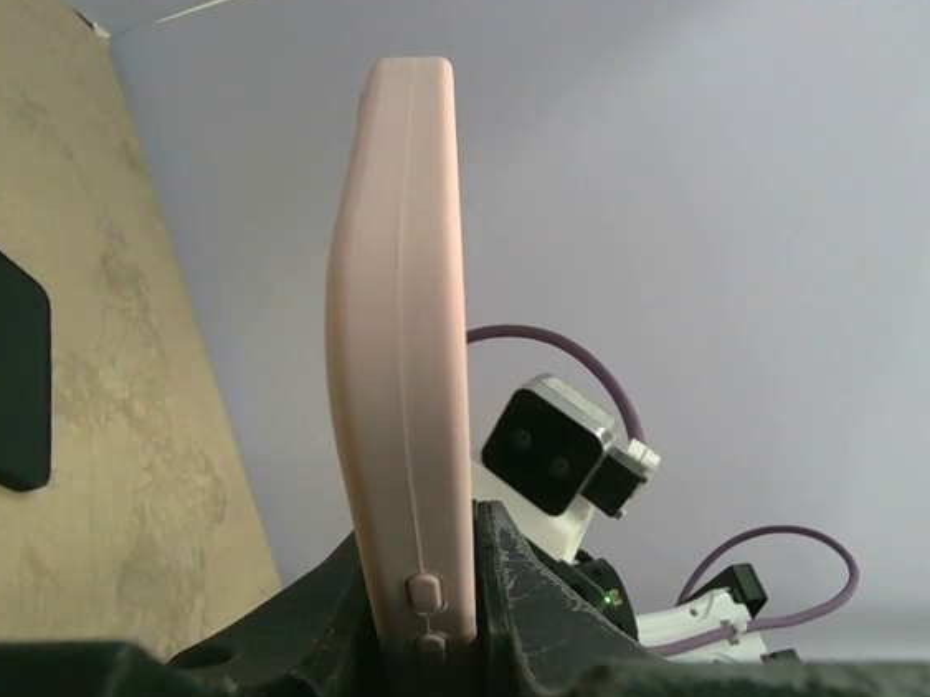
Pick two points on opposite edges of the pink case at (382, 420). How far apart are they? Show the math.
Actual span ≈ 1.3 cm
Edges: (334, 423), (468, 417)
Apparent span = √((468 - 334)² + (423 - 417)²) = 134 px
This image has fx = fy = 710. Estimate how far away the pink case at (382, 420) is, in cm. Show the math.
Depth = focal length × actual span / apparent span = 710 × 1.3 / 134 = 6.9 cm
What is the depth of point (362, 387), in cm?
6.9
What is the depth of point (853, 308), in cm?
80.8
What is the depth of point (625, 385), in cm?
81.4
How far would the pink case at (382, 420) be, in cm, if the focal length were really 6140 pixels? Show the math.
Depth = focal length × actual span / apparent span = 6140 × 1.3 / 134 = 59.6 cm
